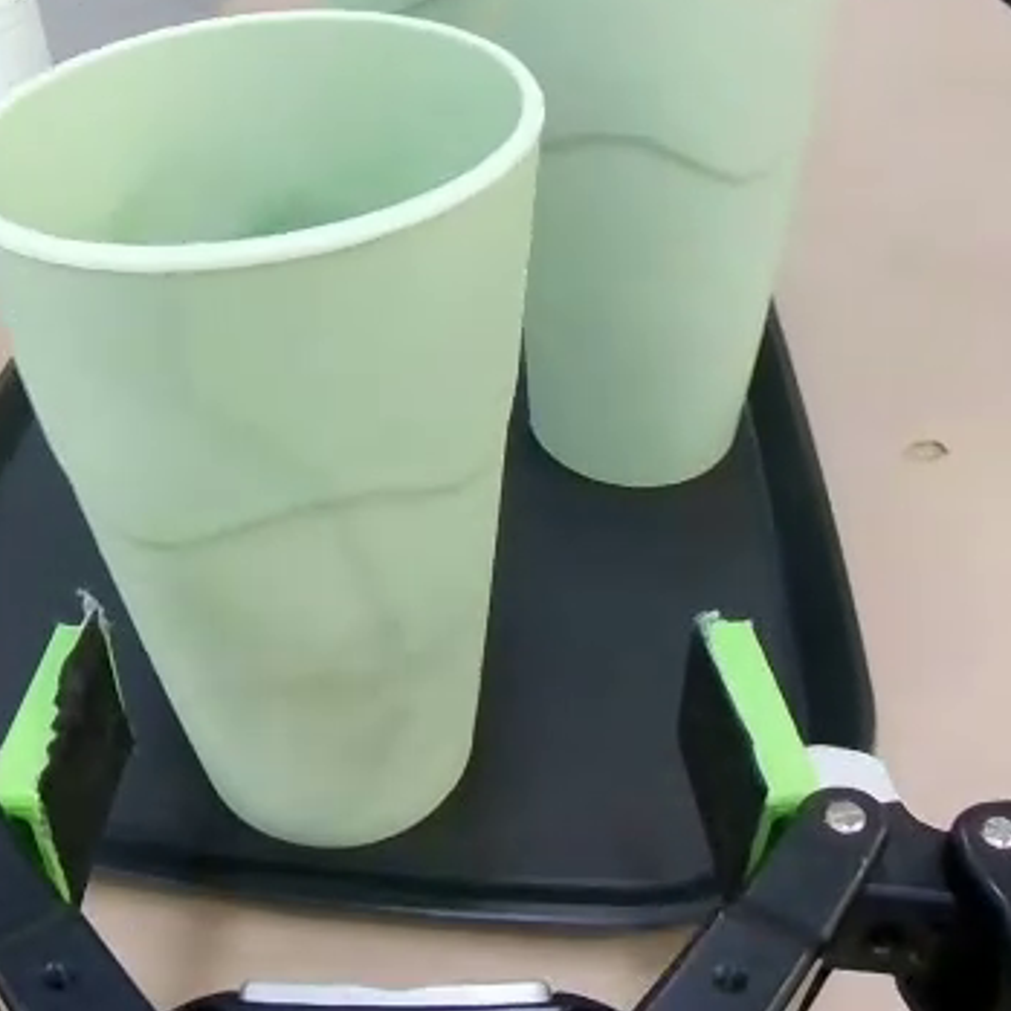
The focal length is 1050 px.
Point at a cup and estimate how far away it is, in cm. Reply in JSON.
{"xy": [267, 291], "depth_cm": 11.8}
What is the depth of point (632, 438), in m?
0.29
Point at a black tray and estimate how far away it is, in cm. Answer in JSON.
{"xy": [569, 818], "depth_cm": 21.4}
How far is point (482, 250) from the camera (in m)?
0.13
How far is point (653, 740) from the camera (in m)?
0.23
